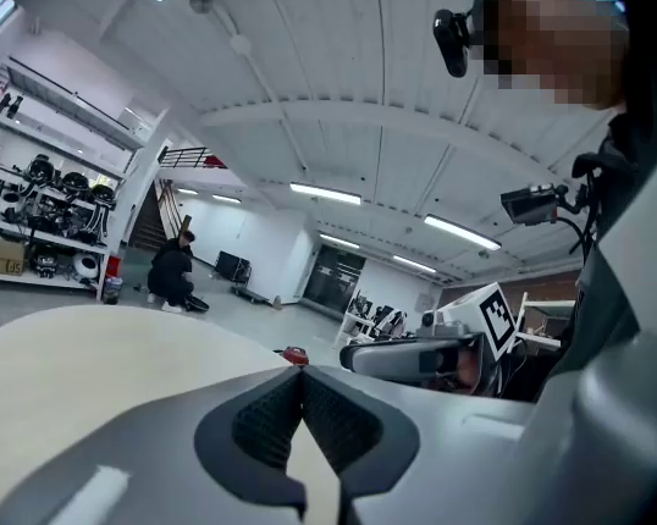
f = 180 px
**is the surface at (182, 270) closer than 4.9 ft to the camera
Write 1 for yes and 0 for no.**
0

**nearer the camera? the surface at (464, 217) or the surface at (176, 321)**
The surface at (176, 321).

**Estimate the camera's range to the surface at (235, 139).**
8.9 ft.

